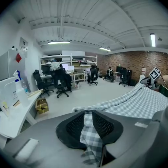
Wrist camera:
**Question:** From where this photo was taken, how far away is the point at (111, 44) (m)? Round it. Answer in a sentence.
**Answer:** Measured from the camera, the point at (111, 44) is 2.67 m away.

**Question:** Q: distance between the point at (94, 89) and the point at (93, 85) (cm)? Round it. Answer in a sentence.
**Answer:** Measured point to point, the point at (94, 89) and the point at (93, 85) are 53 cm apart.

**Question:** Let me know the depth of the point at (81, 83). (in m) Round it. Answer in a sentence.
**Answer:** The camera is separated from the point at (81, 83) by 3.10 m.

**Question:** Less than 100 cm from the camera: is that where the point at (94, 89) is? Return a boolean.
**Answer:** False

